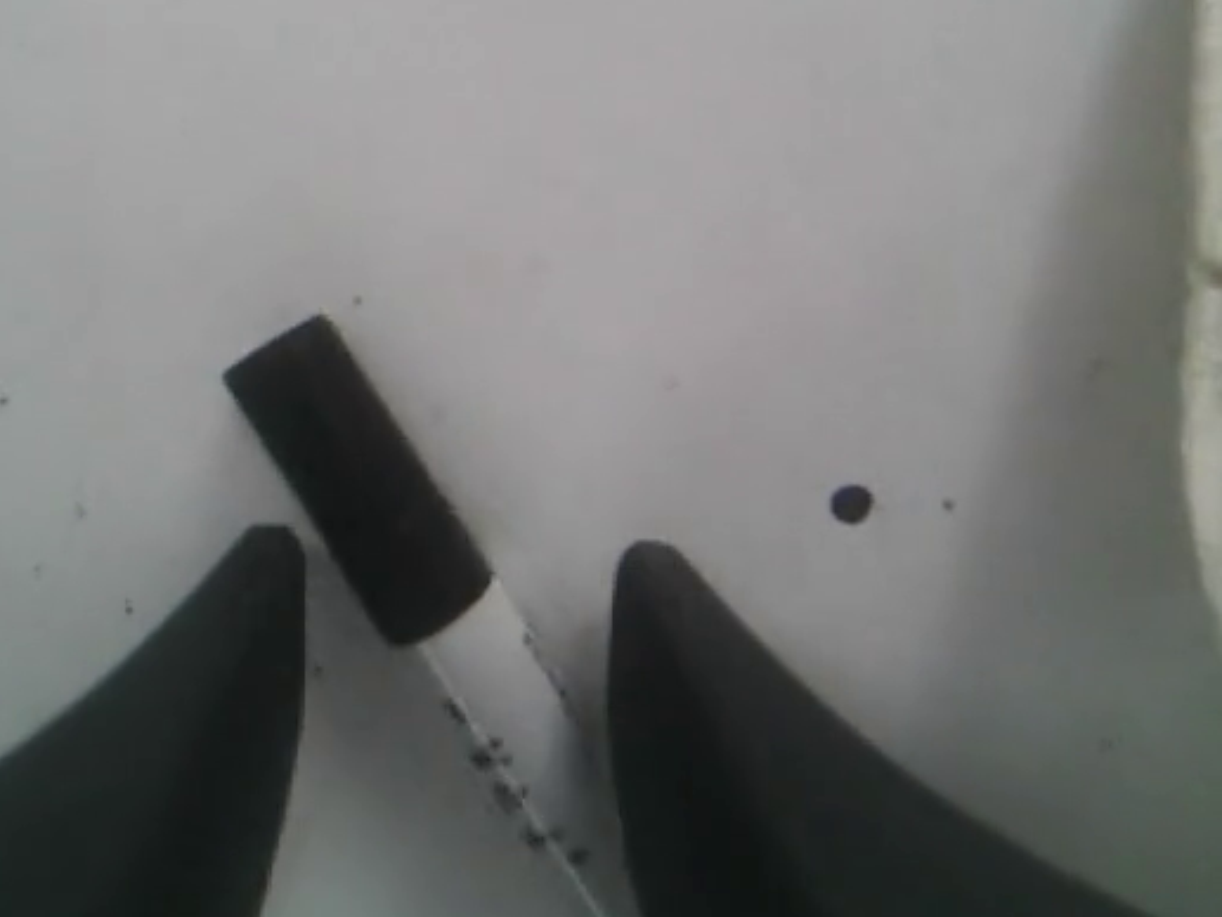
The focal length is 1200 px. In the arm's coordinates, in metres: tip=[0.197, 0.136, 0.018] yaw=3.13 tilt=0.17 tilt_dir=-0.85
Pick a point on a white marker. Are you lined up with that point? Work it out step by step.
White marker: at (490, 707)
Spot straight below the gripper: (459, 630)
Error right in the image ≈ 0.003 m
Error up in the image ≈ -0.008 m
Image right, in the arm's axes = (cos(yaw), sin(yaw)) = (cos(3.13), sin(3.13)) = (-1.000, 0.012)
Image up, in the arm's axes = (-sin(yaw), cos(yaw)) = (-0.012, -1.000)
Move = error right · image right + error up · image up = 0.003 · (-1.000, 0.012) + (-0.008) · (-0.012, -1.000) = (-0.003, 0.008) m
Target = tip + move = (0.197, 0.136) + (-0.003, 0.008) = (0.194, 0.144) m
Distance to move = √((-0.003)² + 0.008²) = 0.009 m
Lined up (within 0.02 m)? 0.009 < 0.02, so yes
